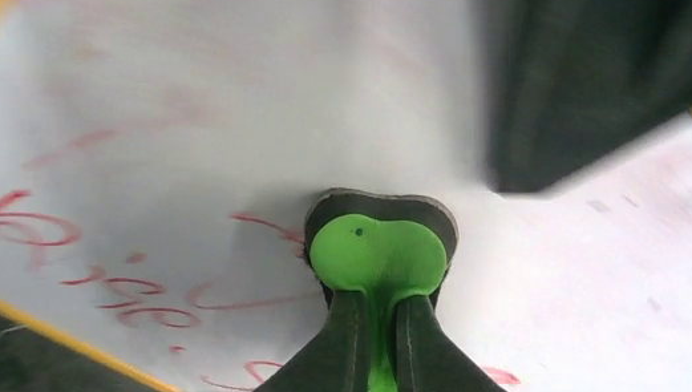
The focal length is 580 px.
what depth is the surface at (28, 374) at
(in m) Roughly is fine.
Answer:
0.21 meters from the camera.
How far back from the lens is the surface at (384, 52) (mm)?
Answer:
It's 112 millimeters away.
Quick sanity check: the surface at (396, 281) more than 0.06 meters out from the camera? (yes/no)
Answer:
Yes
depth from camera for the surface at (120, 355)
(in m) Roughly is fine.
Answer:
Maybe 0.19 meters.
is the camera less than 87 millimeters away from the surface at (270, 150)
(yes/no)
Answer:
No
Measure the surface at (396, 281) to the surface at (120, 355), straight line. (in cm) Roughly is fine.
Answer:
That's roughly 11 centimeters.
